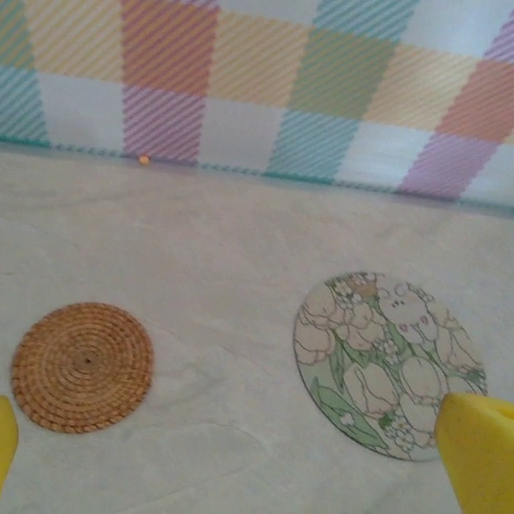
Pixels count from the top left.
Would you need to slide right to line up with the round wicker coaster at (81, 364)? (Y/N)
N

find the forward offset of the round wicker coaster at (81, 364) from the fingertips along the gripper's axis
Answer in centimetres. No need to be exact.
about 19 cm

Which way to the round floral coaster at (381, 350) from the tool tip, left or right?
right

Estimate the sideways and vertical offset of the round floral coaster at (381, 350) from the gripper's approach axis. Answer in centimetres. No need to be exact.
right by 15 cm / down by 17 cm

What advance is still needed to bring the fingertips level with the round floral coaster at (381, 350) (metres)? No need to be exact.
about 0.24 m

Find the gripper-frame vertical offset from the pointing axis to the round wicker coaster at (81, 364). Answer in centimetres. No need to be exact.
down by 15 cm

